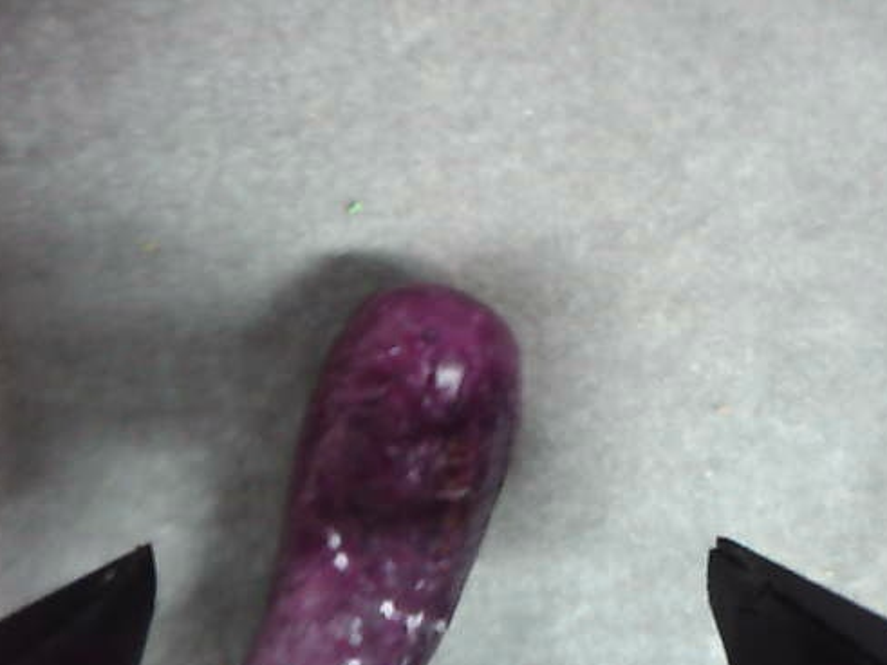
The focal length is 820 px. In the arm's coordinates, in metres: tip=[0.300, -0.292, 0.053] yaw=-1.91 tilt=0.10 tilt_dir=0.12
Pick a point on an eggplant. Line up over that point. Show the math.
Eggplant: pixel (385, 566)
Where the gripper would land: (437, 536)
Offset right in the image ~ -0.010 m
Offset up in the image ~ -0.006 m
Image right, in the arm's axes = (cos(yaw), sin(yaw)) = (cos(-1.91), sin(-1.91)) = (-0.333, -0.943)
Image up, in the arm's axes = (-sin(yaw), cos(yaw)) = (0.943, -0.333)
Move = offset right * image right + offset up * image up = -0.010 * (-0.333, -0.943) + (-0.006) * (0.943, -0.333) = (-0.002, 0.011) m
Goal = tip + move = (0.300, -0.292) + (-0.002, 0.011) = (0.298, -0.281) m
Distance to move = sqrt((-0.002)**2 + 0.011**2) = 0.011 m
Lined up before moving (within 0.02 m)? 0.011 < 0.02, so yes
